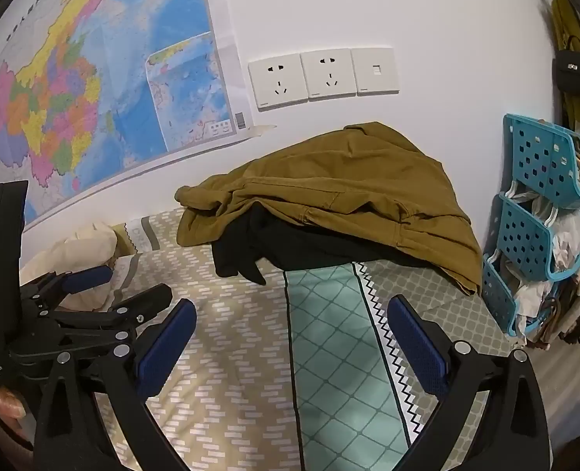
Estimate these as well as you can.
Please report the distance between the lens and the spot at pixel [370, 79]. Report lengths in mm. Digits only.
337
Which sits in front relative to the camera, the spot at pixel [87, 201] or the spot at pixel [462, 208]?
spot at pixel [87, 201]
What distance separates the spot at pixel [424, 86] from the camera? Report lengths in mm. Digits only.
344
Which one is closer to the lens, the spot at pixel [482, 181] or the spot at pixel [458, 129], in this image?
spot at pixel [458, 129]
